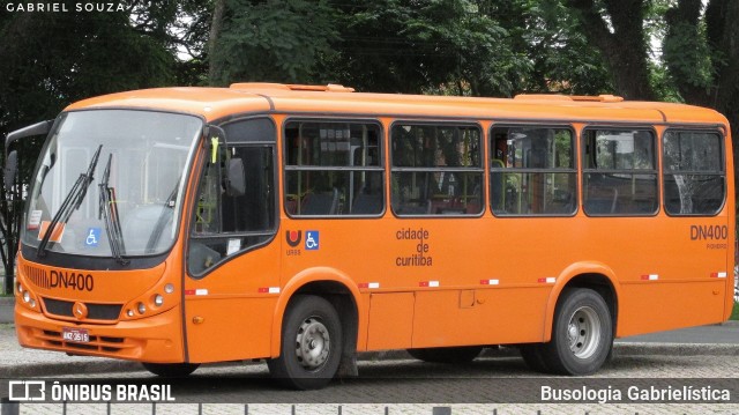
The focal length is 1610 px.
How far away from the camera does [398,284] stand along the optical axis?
52.7 ft

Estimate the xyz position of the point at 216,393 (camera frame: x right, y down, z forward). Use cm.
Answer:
(-138, 168, 1454)

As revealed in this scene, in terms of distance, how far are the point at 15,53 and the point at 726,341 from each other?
13701 millimetres

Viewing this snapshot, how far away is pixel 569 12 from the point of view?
25.5 meters

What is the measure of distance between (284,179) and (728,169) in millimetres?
6787

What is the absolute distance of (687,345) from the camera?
2006cm

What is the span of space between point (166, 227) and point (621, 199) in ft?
20.5

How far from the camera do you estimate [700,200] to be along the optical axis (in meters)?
19.2

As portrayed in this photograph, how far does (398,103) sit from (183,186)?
3.04m

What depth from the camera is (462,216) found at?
1673 centimetres

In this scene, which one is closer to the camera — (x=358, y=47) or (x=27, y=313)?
(x=27, y=313)

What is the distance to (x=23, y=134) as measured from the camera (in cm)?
1593

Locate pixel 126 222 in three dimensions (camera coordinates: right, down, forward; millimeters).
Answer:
(-2159, 133, 14273)

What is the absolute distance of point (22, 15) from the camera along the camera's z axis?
2861cm

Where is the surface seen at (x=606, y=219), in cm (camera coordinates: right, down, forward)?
(267, 13, 1809)

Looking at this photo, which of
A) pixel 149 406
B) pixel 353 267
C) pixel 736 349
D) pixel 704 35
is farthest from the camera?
pixel 704 35

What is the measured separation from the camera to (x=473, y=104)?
56.4 ft

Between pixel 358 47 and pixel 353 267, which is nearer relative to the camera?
pixel 353 267

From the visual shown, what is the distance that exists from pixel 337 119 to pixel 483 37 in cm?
1845

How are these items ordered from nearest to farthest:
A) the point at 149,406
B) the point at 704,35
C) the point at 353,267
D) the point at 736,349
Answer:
1. the point at 149,406
2. the point at 353,267
3. the point at 736,349
4. the point at 704,35

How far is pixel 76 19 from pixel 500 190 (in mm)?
15014

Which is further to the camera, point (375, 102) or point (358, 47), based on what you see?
point (358, 47)

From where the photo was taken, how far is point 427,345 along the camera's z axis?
644 inches
